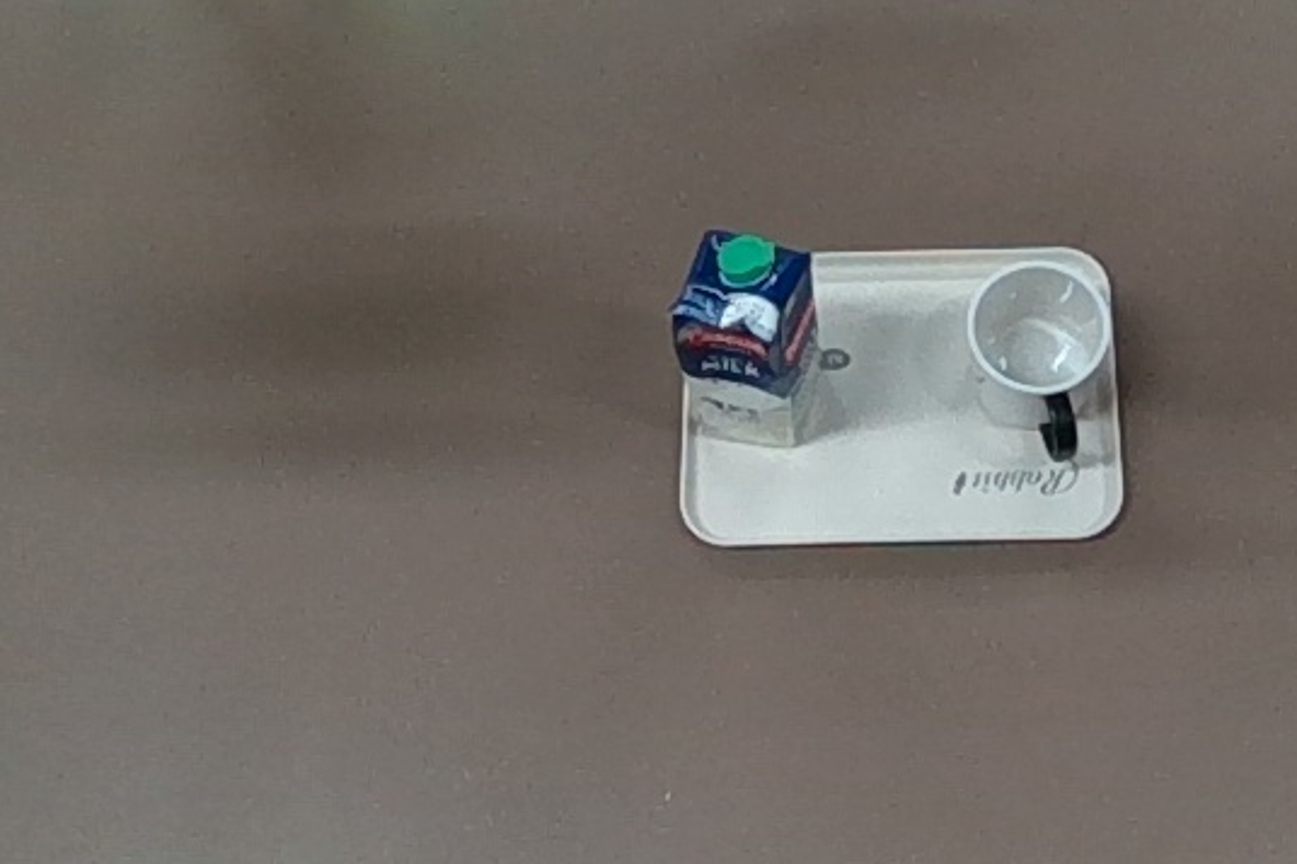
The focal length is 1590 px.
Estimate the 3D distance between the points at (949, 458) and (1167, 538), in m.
0.160
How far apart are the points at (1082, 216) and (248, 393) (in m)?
0.622
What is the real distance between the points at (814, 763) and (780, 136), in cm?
47.2
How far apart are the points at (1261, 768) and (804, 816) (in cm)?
30.0
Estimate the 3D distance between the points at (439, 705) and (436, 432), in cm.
19.7
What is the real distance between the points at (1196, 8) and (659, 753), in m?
0.696
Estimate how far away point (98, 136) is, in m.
1.234
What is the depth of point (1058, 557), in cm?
109.2
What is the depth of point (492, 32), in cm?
125.2
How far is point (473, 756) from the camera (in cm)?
105.7
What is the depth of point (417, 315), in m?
1.170
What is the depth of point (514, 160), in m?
1.213
